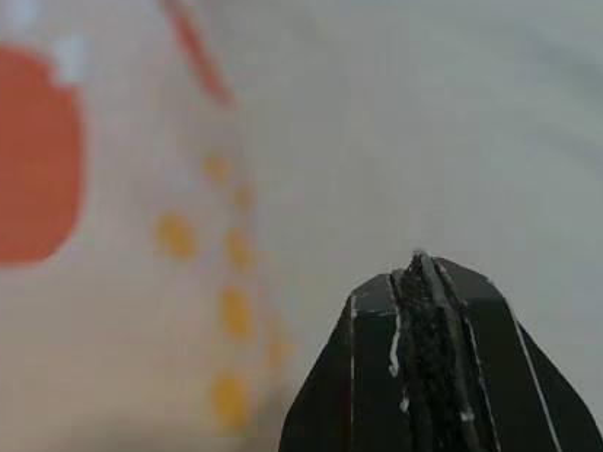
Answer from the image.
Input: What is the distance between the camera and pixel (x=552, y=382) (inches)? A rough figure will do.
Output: Somewhere near 3 inches.
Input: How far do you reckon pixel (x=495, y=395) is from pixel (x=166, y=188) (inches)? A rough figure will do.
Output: Around 5 inches.
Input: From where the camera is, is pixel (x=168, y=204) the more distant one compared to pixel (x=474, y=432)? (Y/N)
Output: Y
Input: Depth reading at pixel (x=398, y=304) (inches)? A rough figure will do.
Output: Roughly 3 inches.
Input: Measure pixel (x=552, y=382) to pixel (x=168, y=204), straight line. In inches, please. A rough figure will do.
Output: I'd say 5 inches.
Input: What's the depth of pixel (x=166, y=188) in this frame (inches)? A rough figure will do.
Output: Depth: 7 inches.
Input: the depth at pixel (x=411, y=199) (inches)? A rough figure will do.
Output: That's 12 inches.
